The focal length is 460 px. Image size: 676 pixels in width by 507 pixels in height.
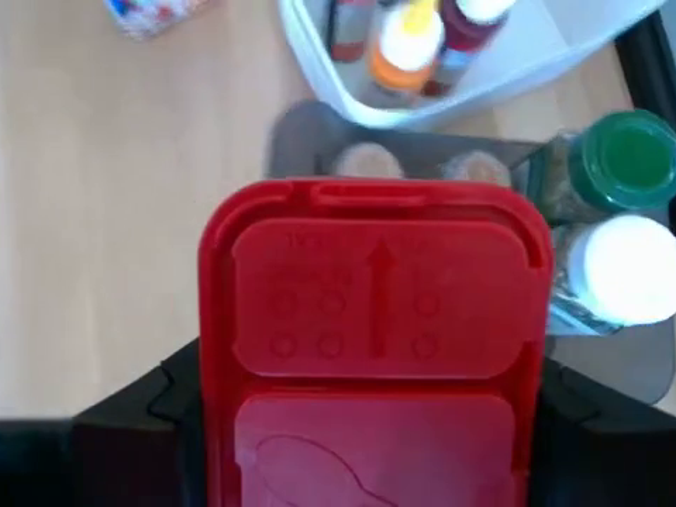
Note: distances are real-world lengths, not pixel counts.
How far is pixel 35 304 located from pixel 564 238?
30.3 centimetres

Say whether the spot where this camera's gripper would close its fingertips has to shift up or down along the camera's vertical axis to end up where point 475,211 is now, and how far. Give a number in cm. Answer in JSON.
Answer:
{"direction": "up", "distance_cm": 2.4}

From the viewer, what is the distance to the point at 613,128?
0.206 meters

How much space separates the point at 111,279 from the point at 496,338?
0.272 m

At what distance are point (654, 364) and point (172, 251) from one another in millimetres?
316

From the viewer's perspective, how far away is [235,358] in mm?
64

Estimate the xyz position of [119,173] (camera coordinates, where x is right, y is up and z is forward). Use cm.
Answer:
(-14.5, 5.3, 29.1)

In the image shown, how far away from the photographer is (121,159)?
11.52 inches

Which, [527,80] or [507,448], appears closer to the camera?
[507,448]

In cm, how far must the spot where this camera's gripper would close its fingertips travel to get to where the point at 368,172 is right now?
14.5

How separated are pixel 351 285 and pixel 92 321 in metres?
0.266

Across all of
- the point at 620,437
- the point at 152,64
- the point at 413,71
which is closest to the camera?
the point at 620,437

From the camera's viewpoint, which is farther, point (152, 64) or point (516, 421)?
point (152, 64)

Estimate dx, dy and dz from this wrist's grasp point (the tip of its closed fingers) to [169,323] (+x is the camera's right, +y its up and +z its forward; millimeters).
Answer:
(-108, -26, 170)

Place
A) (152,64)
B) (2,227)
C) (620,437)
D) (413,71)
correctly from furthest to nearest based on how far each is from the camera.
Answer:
(152,64), (2,227), (413,71), (620,437)

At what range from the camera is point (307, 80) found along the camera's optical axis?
1.028 feet

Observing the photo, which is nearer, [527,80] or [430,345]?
[430,345]

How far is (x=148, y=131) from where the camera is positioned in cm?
29.7

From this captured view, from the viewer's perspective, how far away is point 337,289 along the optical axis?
63 mm

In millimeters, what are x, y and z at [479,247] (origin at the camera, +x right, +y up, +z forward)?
(19, 1, 63)

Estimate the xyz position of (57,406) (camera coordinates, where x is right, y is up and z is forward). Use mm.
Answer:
(-171, -93, 265)

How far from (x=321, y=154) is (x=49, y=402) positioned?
0.228 meters

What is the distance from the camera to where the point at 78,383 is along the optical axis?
268 mm

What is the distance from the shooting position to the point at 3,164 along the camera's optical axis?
284mm

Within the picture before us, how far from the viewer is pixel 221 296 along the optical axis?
0.063 m

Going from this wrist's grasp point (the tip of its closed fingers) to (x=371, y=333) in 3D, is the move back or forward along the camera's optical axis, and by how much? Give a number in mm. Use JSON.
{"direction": "back", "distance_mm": 46}

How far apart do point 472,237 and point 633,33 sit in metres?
0.357
